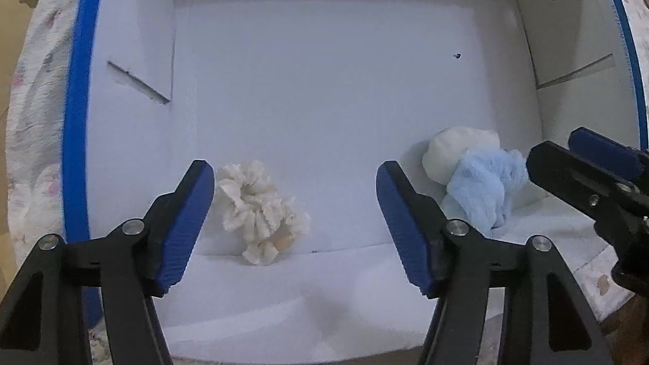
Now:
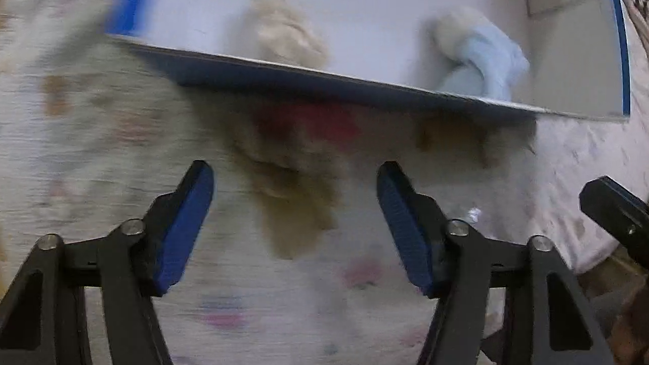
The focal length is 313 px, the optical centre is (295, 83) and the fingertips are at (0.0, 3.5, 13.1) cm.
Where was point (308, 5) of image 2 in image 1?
[276, 167]
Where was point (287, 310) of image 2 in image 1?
out of view
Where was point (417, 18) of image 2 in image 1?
[400, 149]
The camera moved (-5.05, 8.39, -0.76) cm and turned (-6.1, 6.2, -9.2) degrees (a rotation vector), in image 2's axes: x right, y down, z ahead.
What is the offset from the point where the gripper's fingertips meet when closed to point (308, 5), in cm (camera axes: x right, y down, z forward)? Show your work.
Same point in image 1: (276, 167)
Lens distortion: small
Without the rotation = (276, 167) rotated by (6.1, -6.2, 9.2) degrees = (232, 126)
Disparity in y = 126 - 5 = 121 px
Pixels from centre = 126 - 83 = 43 px
Depth = (focal length · move down - pixels from centre · move ahead) / disparity = (313 · 8.39 - 43 · (-0.76)) / 121 = (2626.07 - (-32.68)) / 121 = 2658.75 / 121 = 22.0 cm
Right of the camera = (x - centre x) · depth / focal length = (308 - 295) · 22.0 / 313 = 0.9 cm
Down from the camera = (y - centre y) · depth / focal length = (5 - 83) · 22.0 / 313 = -5.5 cm
Offset = (right, down, depth) - fingertips = (0.9, -5.5, 22.0) - (0.0, 3.5, 13.1) = (0.9, -9.0, 8.9) cm
Between the fingers? no
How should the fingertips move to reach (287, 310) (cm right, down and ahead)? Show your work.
Same point in image 1: out of view, so can't triangulate
Depth ≈ 15.3 cm
Right of the camera ≈ -0.5 cm
Down from the camera ≈ 13.8 cm
Offset = (right, down, depth) - fingertips = (-0.5, 13.8, 15.3) - (0.0, 3.5, 13.1) = (-0.5, 10.3, 2.2) cm
Between the fingers? no
